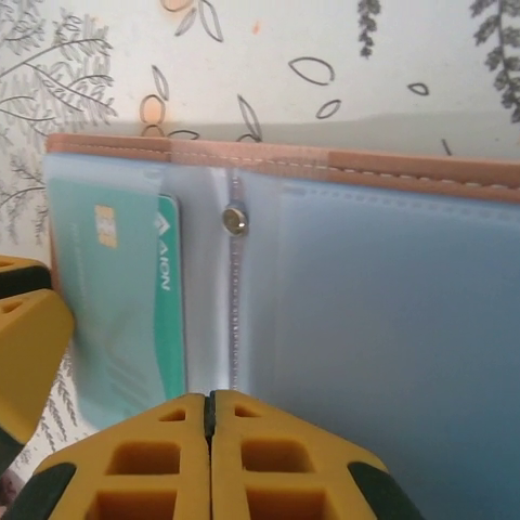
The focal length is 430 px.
* **move to the metal stud at (234, 220) in tool frame:** right: 0.005 m; up: 0.038 m; forward: 0.018 m
